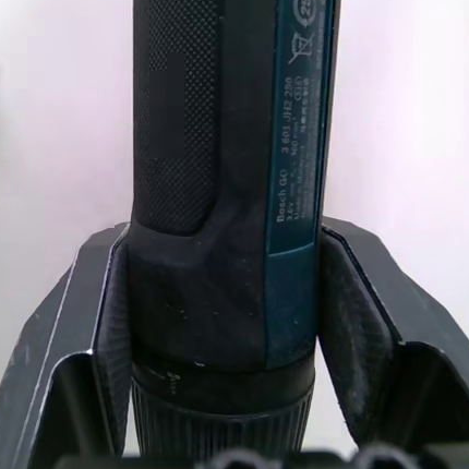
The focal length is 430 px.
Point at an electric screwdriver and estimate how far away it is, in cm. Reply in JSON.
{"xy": [236, 24], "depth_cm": 6.2}
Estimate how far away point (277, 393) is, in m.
0.075
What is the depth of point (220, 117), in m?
0.065
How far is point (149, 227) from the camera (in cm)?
7.5
